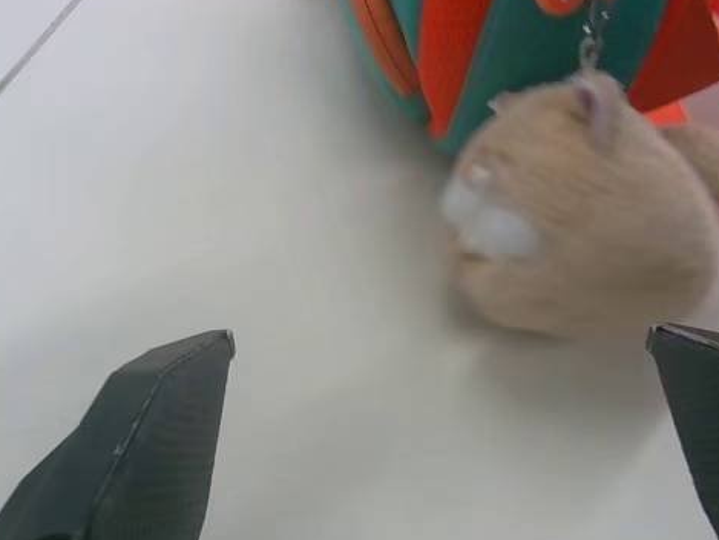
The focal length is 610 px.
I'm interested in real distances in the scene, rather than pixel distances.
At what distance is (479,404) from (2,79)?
240mm

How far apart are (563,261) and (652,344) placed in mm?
47

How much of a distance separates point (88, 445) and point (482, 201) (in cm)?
11.9

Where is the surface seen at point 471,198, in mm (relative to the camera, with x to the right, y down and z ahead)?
(30, -19, 162)

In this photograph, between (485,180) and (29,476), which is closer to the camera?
(29,476)

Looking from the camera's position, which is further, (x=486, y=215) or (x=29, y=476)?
(x=486, y=215)

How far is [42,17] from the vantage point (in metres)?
0.289

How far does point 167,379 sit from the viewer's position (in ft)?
0.244

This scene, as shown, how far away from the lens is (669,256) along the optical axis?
0.472ft

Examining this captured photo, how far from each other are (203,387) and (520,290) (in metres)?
0.100

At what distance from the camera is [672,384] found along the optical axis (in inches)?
3.82

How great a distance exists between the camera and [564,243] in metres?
0.147

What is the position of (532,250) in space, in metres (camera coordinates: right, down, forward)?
(0.044, -0.005, 0.152)

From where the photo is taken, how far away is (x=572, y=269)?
0.150m

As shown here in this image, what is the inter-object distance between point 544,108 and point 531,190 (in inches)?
0.82

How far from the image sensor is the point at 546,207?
14.8cm

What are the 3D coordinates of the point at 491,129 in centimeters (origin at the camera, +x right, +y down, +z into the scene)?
(3.5, -3.7, 16.0)

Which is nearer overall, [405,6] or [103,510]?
[103,510]

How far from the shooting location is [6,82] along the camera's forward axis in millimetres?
265

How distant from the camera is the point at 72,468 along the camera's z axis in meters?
0.061

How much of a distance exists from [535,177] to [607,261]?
0.027 meters
